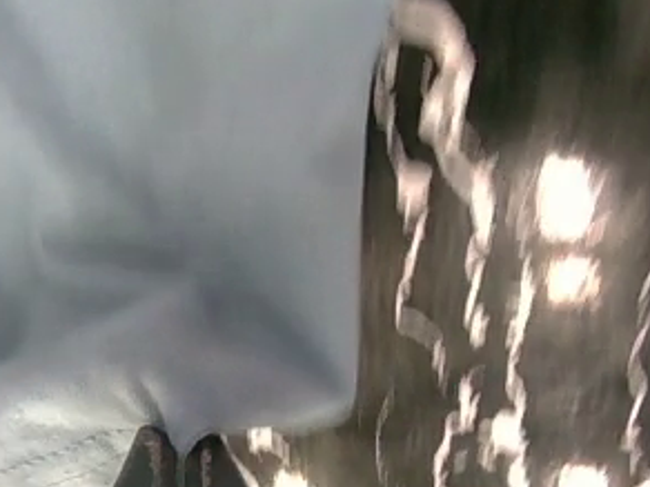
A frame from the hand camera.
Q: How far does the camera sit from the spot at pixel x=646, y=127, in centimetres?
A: roughly 18.9 centimetres
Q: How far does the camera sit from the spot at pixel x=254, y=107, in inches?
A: roughly 7.3 inches
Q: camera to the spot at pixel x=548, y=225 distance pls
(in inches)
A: roughly 7.9 inches
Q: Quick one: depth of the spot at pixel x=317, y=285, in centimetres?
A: roughly 19.8 centimetres
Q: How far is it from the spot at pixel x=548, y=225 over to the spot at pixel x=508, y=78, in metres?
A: roughly 0.034 metres
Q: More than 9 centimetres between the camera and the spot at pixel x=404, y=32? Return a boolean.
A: true
